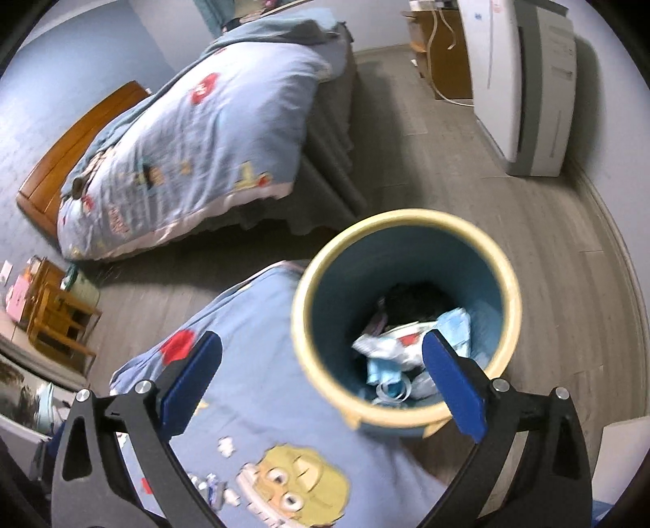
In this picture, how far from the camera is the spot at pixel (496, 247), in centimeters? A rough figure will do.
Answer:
around 24 centimeters
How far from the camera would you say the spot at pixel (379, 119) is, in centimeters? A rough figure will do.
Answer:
around 99 centimeters
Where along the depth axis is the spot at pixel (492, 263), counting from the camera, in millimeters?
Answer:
around 241 millimeters
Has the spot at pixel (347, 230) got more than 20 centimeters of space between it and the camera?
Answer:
yes
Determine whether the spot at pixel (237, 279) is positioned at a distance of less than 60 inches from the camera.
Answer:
yes
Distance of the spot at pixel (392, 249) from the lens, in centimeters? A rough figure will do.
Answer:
around 36 centimeters
